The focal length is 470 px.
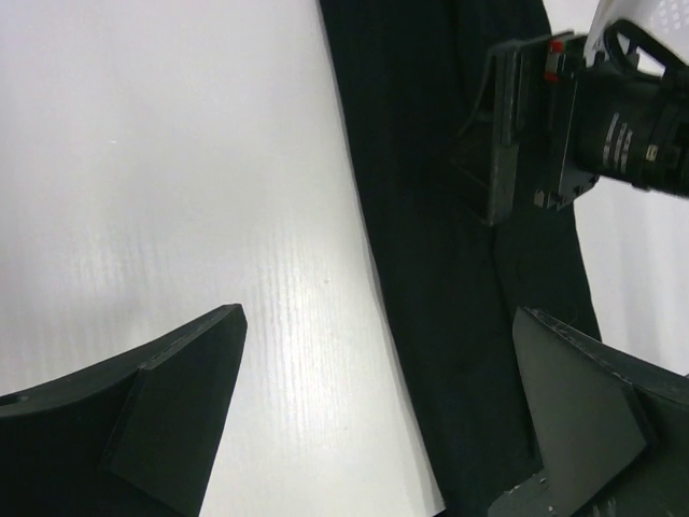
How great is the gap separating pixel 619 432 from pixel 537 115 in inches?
8.25

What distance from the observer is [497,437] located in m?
0.36

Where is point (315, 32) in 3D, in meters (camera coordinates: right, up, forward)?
(-0.017, 0.143, 0.297)

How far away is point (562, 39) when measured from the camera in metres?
0.23

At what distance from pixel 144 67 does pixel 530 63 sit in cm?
19.5

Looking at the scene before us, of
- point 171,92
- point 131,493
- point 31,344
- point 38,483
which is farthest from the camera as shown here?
point 171,92

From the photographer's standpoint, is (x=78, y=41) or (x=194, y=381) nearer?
(x=194, y=381)

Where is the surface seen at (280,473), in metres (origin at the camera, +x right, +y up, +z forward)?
(-0.036, -0.123, 0.269)

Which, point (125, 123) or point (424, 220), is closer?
point (125, 123)

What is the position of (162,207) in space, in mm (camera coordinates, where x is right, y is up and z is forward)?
(-92, 26, 245)

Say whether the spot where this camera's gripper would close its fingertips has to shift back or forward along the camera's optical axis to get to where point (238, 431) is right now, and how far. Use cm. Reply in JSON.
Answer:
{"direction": "forward", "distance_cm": 10.9}

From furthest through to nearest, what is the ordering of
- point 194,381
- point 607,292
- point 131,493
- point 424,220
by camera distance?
point 607,292
point 424,220
point 194,381
point 131,493

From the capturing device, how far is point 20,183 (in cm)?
21.7

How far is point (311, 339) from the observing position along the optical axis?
11.17 inches

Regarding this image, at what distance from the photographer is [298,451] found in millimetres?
275

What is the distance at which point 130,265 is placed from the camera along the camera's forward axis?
0.777 ft

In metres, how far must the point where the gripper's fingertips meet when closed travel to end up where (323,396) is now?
0.15

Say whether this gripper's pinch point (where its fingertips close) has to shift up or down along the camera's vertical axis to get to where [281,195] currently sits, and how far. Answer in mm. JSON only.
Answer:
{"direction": "up", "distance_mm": 56}

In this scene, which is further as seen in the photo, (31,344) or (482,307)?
(482,307)

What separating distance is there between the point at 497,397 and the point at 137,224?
0.28 meters

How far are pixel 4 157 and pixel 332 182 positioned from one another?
16.3cm

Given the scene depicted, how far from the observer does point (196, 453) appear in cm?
11.5

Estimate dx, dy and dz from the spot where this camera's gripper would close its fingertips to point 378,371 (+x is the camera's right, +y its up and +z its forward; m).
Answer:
(0.013, -0.056, 0.158)

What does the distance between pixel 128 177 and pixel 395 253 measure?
164mm

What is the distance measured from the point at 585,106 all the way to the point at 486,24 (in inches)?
6.49

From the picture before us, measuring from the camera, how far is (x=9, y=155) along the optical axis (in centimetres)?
21.5

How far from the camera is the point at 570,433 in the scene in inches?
4.01
